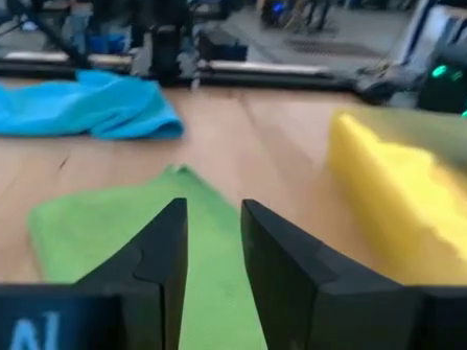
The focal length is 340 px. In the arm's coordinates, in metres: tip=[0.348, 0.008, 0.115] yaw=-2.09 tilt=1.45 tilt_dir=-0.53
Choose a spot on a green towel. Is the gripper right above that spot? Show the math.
Green towel: at (84, 224)
Where the gripper would land: below the image
Error right in the image: about -0.095 m
Error up in the image: about 0.148 m
Image right, in the arm's axes = (cos(yaw), sin(yaw)) = (cos(-2.09), sin(-2.09)) = (-0.496, -0.868)
Image up, in the arm's axes = (-sin(yaw), cos(yaw)) = (0.868, -0.496)
Move = error right * image right + error up * image up = -0.095 * (-0.496, -0.868) + 0.148 * (0.868, -0.496) = (0.176, 0.009) m
Goal = tip + move = (0.348, 0.008) + (0.176, 0.009) = (0.524, 0.017) m
Length of the move = sqrt(0.176^2 + 0.009^2) = 0.176 m
Lined up (within 0.02 m)? 0.176 >= 0.02, so no
